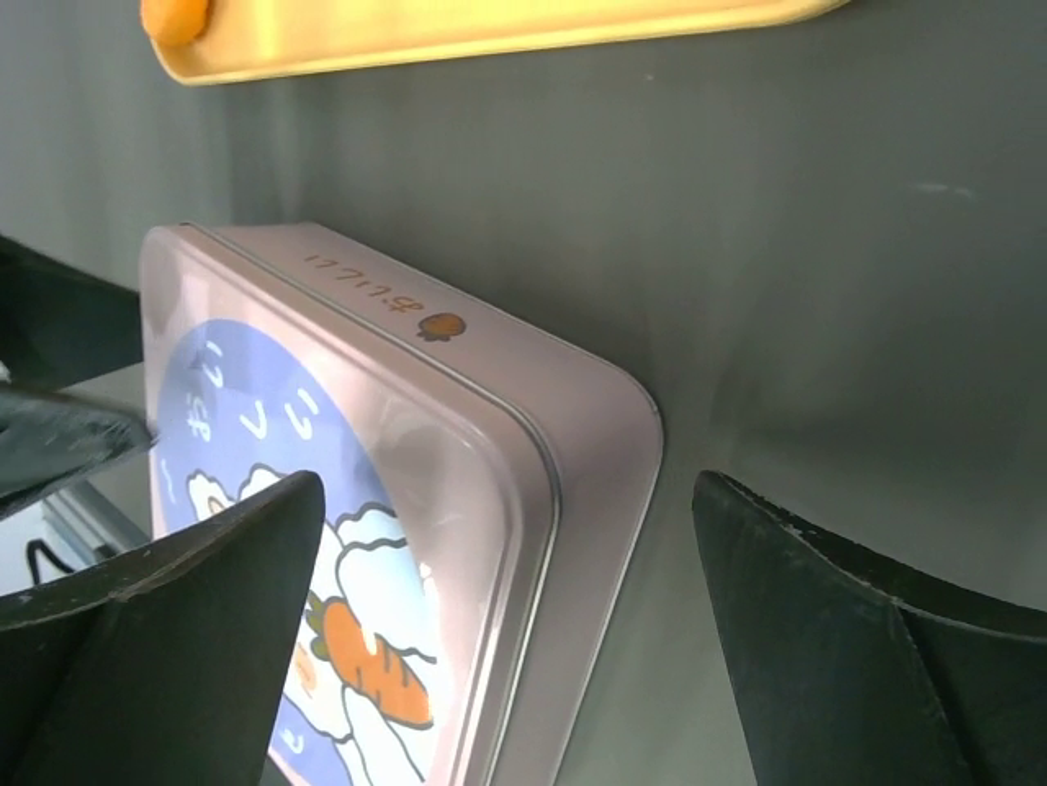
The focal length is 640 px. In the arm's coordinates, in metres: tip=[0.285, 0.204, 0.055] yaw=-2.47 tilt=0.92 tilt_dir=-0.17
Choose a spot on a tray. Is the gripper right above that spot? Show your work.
Tray: pixel (270, 40)
Spot straight below the gripper: (507, 485)
Offset right in the picture ≈ -0.150 m
Offset up in the picture ≈ 0.128 m
Picture right, in the arm's axes = (cos(yaw), sin(yaw)) = (cos(-2.47), sin(-2.47)) = (-0.783, -0.622)
Picture up, in the arm's axes = (-sin(yaw), cos(yaw)) = (0.622, -0.783)
Move = offset right × picture right + offset up × picture up = -0.150 × (-0.783, -0.622) + 0.128 × (0.622, -0.783) = (0.197, -0.007) m
Goal = tip + move = (0.285, 0.204) + (0.197, -0.007) = (0.482, 0.197) m
Distance to move = √(0.197² + (-0.007)²) = 0.197 m
Lined up (within 0.02 m)? 0.197 ≥ 0.02, so no
